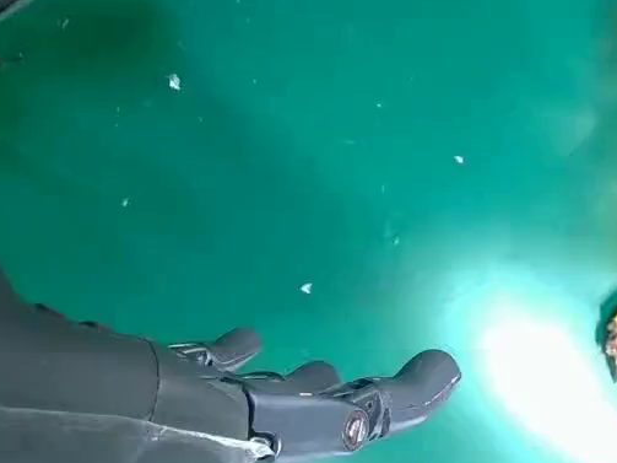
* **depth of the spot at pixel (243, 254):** 195mm.
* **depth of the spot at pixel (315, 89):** 180mm.
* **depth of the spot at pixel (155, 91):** 155mm.
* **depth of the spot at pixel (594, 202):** 295mm.
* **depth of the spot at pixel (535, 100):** 235mm.
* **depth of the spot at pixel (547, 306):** 322mm.
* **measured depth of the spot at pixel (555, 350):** 355mm.
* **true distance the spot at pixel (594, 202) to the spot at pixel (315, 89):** 199mm.
